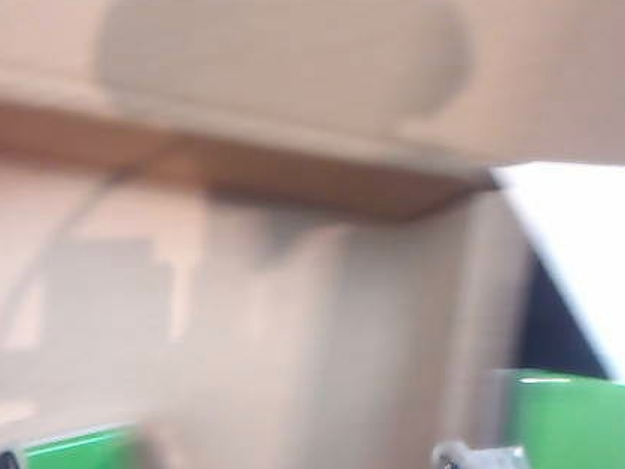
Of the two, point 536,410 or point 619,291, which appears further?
point 619,291

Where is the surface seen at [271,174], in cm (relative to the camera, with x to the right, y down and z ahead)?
(-1.2, -1.7, 19.7)

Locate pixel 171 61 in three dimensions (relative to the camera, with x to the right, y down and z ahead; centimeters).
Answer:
(-4.7, -5.8, 22.3)

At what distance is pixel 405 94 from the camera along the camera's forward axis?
23.8 centimetres

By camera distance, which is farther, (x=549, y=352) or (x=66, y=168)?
(x=549, y=352)

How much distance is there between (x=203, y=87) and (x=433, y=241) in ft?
0.306

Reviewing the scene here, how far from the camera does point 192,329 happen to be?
0.211m

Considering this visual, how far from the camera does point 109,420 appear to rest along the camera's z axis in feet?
0.667

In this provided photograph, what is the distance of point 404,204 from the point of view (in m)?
0.210

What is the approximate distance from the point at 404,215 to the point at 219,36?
0.087 metres

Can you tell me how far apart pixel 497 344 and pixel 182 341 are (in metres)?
0.105

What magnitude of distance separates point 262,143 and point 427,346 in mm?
96

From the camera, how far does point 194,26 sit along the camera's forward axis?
22.6cm

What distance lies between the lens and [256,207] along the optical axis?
0.719 ft

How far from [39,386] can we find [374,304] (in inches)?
4.17

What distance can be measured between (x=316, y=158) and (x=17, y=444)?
0.121 meters

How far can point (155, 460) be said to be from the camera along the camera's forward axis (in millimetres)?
204

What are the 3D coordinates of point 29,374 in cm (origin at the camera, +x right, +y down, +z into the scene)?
(-8.4, 4.2, 20.1)

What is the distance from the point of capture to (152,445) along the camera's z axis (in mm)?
205

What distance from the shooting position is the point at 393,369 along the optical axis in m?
0.221
